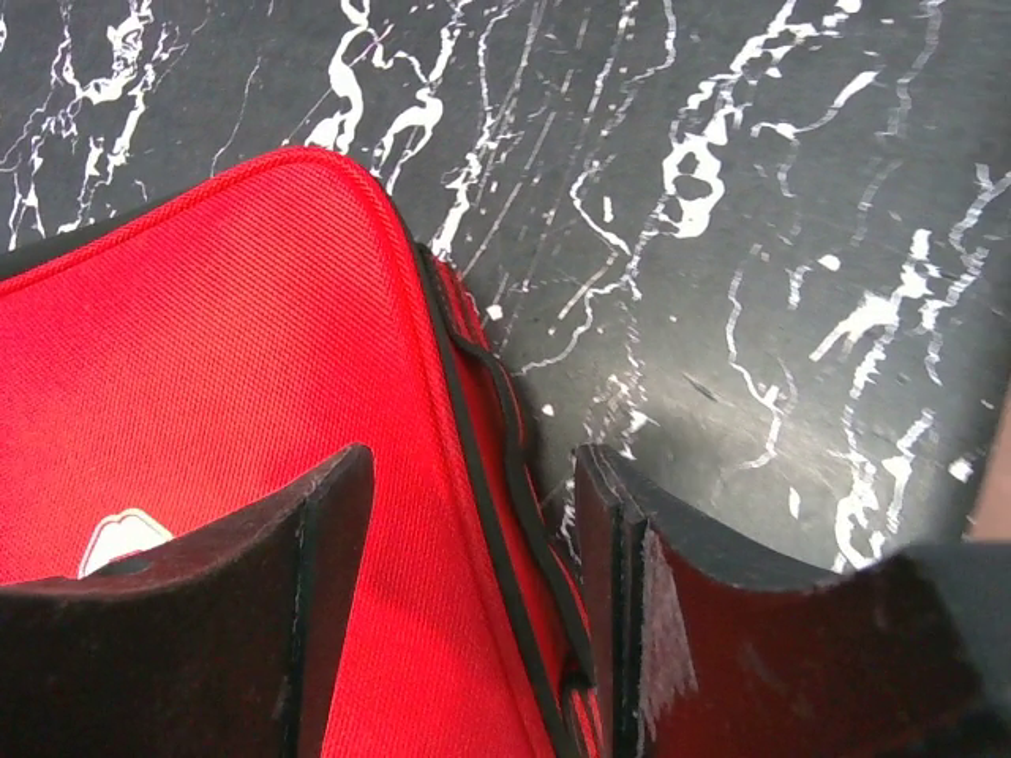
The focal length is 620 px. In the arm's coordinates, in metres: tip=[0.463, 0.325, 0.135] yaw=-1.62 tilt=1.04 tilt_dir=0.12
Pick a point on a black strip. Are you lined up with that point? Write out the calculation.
Black strip: at (528, 512)
Spot straight below the gripper: (528, 459)
Gap right in the image ≈ 0.001 m
Gap up in the image ≈ -0.017 m
Image right, in the arm's axes = (cos(yaw), sin(yaw)) = (cos(-1.62), sin(-1.62)) = (-0.049, -0.999)
Image up, in the arm's axes = (-sin(yaw), cos(yaw)) = (0.999, -0.049)
Move = gap right * image right + gap up * image up = 0.001 * (-0.049, -0.999) + (-0.017) * (0.999, -0.049) = (-0.017, 0.000) m
New position = tip + move = (0.463, 0.325) + (-0.017, 0.000) = (0.446, 0.325) m
Distance to move = sqrt((-0.017)^2 + 0.000^2) = 0.017 m
Lined up (within 0.02 m)? 0.017 < 0.02, so yes
